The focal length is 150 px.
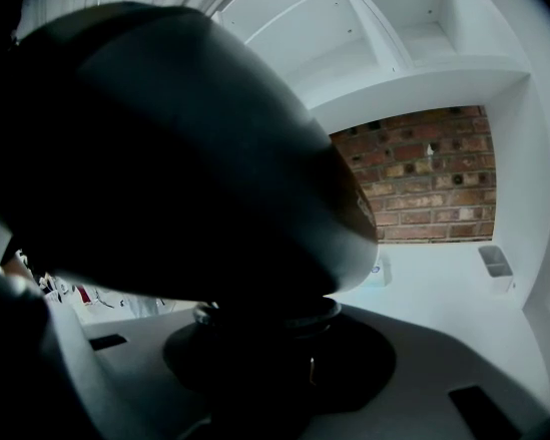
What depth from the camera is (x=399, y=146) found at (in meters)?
0.40

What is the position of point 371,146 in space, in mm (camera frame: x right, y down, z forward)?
(349, -272, 466)

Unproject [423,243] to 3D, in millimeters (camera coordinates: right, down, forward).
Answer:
(510, 76, 386)

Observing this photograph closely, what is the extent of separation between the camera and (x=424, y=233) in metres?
0.42

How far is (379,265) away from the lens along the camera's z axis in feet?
1.32

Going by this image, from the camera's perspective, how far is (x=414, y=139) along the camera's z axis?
1.193 ft

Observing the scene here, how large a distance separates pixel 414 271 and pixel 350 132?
0.55m

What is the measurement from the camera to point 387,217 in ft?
1.65

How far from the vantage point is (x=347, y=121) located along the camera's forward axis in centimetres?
38.0

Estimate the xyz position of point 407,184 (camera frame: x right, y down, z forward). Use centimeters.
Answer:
(46.9, -13.0, 42.5)

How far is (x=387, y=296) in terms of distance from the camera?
0.34 meters

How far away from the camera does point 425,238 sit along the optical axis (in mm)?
421

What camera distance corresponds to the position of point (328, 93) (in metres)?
0.25

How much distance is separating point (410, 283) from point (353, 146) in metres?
0.52

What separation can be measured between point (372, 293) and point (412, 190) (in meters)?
0.39
